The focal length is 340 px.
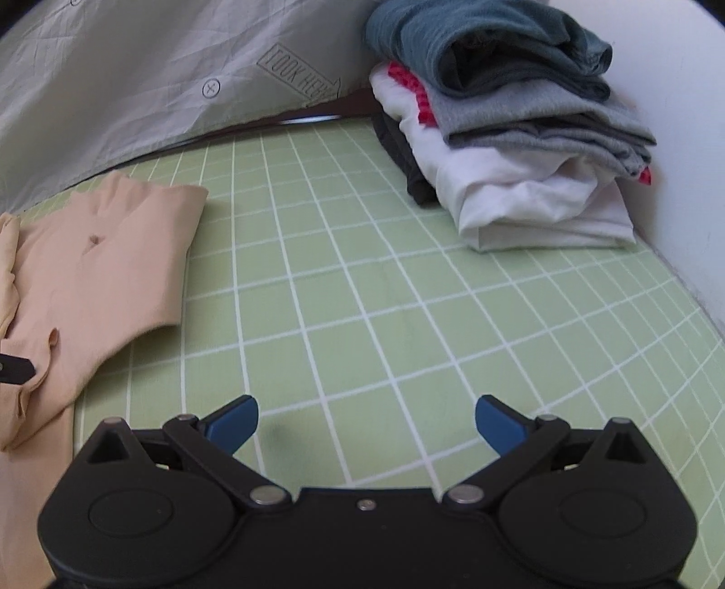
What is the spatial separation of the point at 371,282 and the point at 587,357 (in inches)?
6.09

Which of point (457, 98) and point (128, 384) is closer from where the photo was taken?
point (128, 384)

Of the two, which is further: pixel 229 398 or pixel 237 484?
pixel 229 398

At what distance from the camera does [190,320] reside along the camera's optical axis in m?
0.19

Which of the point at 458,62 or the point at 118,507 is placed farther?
the point at 458,62

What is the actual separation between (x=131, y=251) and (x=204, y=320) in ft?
0.28

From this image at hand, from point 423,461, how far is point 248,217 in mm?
232

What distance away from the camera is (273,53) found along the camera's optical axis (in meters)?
0.30

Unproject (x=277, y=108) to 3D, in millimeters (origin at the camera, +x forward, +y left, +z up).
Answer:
(374, 122, 269)

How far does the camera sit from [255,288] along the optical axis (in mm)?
214

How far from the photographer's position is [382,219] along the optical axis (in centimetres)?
27.1

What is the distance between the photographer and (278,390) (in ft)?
0.55

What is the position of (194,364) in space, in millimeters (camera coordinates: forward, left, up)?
(173, 100, -29)

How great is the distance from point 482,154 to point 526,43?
0.12m

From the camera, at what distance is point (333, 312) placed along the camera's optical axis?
203 millimetres

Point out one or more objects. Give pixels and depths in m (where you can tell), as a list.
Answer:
- crumpled grey sheet (136,82): 0.294 m
- white wall (689,136)

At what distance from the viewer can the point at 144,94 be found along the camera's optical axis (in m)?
0.31

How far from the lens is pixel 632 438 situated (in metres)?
0.07
